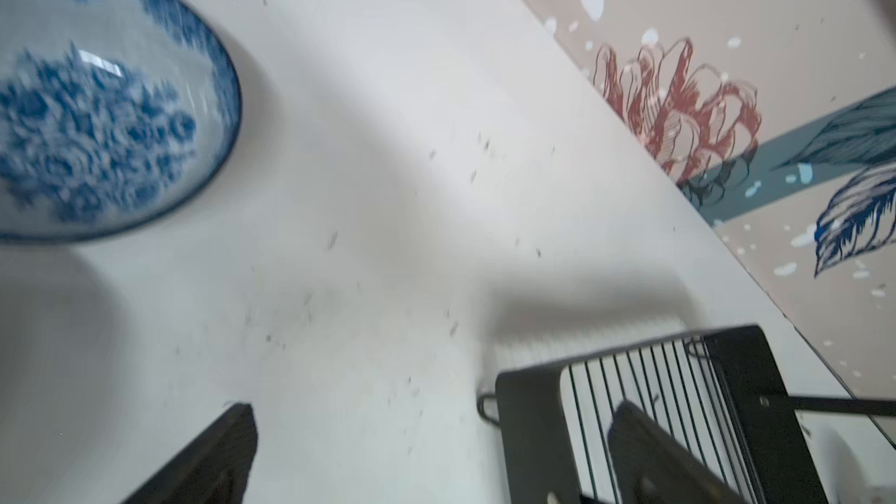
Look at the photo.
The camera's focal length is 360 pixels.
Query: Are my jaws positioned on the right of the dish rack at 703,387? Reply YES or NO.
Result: NO
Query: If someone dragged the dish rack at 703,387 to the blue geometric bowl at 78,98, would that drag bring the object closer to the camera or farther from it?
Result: closer
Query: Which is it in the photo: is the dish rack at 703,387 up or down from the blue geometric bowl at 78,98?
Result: down
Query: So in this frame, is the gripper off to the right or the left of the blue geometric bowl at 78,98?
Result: right
